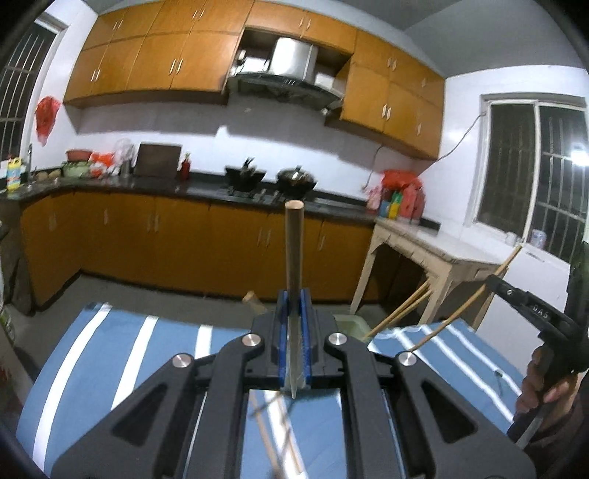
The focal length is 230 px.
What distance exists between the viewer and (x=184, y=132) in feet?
5.274

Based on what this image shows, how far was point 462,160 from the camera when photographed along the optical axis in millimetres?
1515

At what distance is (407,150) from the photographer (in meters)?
1.901

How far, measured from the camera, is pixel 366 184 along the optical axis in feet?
6.954

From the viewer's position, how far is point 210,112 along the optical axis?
63.32 inches

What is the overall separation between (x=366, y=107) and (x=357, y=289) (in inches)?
57.55

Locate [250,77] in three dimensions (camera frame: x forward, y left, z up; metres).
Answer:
(1.224, 0.299, 1.107)

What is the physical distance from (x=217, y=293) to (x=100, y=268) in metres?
0.992

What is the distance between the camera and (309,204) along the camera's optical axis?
1.666 meters

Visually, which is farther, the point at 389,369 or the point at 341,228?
the point at 341,228

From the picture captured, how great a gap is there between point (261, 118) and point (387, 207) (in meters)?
1.415

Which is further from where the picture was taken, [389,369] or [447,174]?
[447,174]

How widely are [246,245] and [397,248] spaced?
97.0 centimetres

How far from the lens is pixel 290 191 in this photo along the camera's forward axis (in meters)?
1.675

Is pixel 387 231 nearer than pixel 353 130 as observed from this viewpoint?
Yes

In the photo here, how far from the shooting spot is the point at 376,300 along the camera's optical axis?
190.3cm

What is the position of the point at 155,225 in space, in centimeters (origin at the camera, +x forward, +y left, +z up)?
(127.9, 90.7, 9.9)

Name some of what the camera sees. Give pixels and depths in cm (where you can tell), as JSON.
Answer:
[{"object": "pale green container", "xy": [350, 324], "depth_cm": 36.6}, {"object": "wooden-handled utensil", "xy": [293, 243]}, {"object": "blue striped cloth", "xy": [147, 354], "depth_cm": 32.6}]
